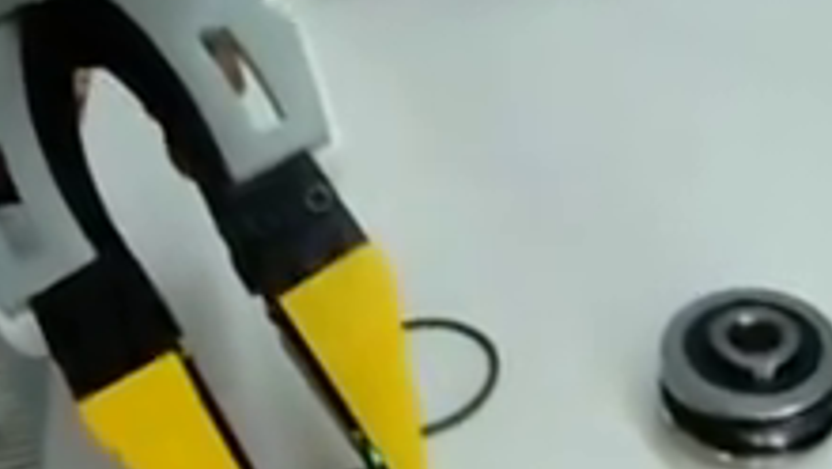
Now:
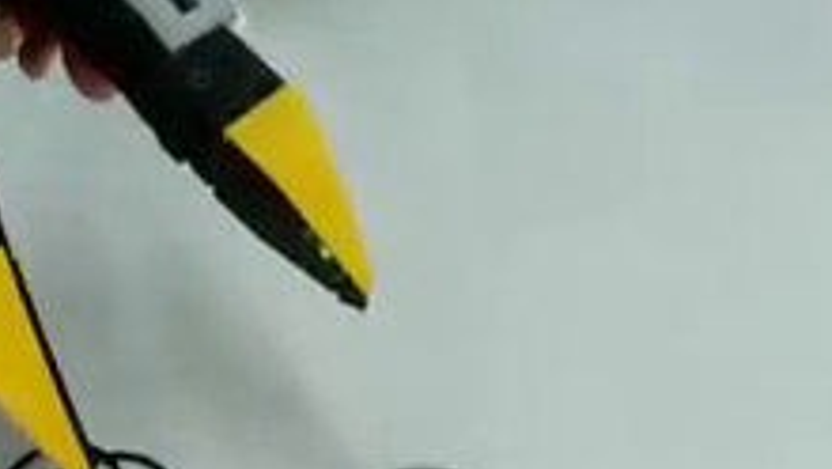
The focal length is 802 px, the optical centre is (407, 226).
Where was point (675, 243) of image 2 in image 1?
out of view
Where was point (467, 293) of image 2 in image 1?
[699, 182]
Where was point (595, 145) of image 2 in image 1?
[773, 70]
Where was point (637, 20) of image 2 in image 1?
out of view
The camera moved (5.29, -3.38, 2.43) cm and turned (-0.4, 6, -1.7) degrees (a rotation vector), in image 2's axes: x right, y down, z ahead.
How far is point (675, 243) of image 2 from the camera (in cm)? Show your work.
Same point in image 1: out of view, so can't triangulate
Estimated depth ≈ 24.8 cm
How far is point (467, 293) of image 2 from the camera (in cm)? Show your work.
Same point in image 1: (699, 182)
Lens distortion: too large to triangulate
Estimated depth ≈ 23.9 cm
